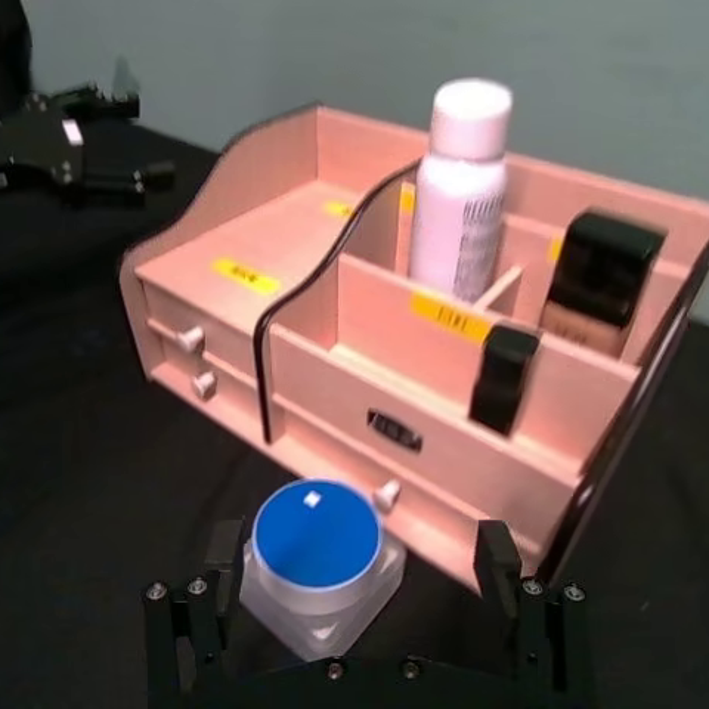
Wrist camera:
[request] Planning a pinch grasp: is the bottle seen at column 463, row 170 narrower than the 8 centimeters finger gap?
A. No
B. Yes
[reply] B
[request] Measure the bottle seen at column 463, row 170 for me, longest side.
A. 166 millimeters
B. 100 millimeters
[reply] B
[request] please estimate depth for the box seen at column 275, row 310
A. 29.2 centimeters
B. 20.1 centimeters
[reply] A
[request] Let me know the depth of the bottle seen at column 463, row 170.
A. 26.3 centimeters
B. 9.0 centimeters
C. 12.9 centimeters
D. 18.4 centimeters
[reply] A
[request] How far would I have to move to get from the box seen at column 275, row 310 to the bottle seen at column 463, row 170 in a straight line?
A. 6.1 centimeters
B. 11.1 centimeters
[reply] B
